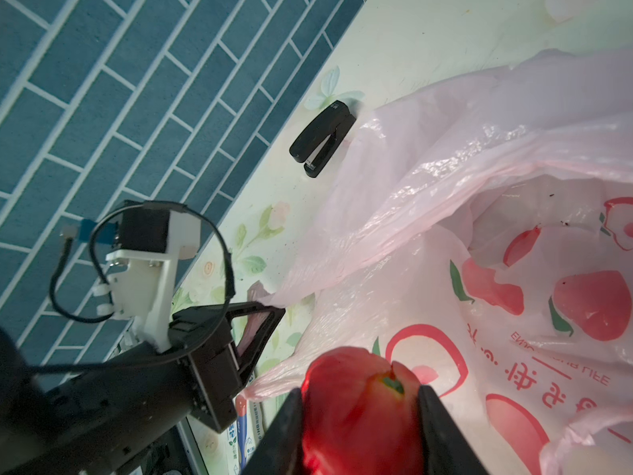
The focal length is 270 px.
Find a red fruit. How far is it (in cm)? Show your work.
Position in the image: (357, 414)
Opposite edges: (303, 410), (418, 410)
Span in pixels = 418 - 303 = 115 px
Physical span ≈ 3.5 cm
Depth = focal length · physical span / span in pixels = 270 · 3.5 / 115 = 8.2 cm
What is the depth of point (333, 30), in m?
0.501
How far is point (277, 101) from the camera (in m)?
0.494
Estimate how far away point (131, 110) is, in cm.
36.4
